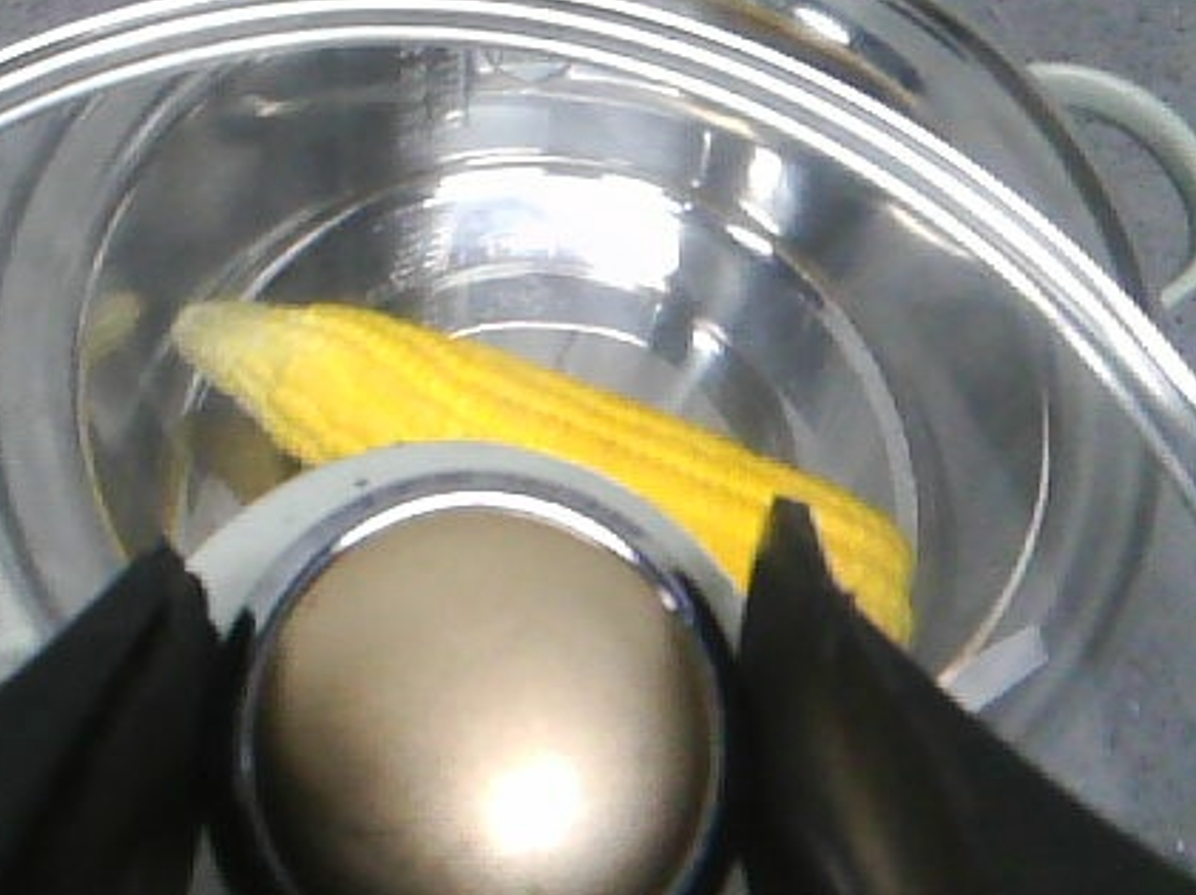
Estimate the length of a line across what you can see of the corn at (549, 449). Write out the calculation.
Physical size: about 17.7 cm
Endpoints: (174, 337), (909, 558)
Size in pixels = sqrt((909 - 174)^2 + (558 - 337)^2) = 768 px
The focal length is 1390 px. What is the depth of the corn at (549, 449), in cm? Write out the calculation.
Depth = focal length * physical size / size in pixels = 1390 * 17.7 / 768 = 32.0 cm
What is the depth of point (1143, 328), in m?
0.176
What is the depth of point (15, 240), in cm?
27.9
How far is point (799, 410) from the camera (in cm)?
36.6
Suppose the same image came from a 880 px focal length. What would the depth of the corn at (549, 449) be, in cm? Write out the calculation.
Depth = focal length * physical size / size in pixels = 880 * 17.7 / 768 = 20.3 cm
